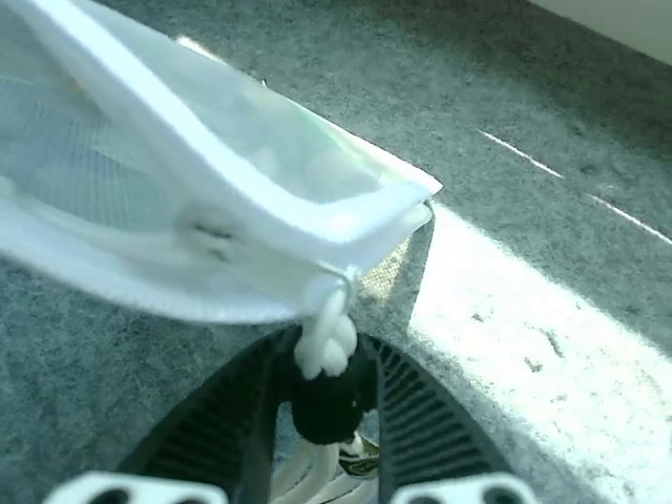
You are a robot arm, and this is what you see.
[INFO] nearest pick (the point at column 315, row 292, the point at column 116, row 408): The point at column 315, row 292.
[INFO] nearest pick (the point at column 321, row 345, the point at column 18, row 402): The point at column 321, row 345.
[INFO] nearest pick (the point at column 595, row 372, the point at column 499, row 231): The point at column 595, row 372.
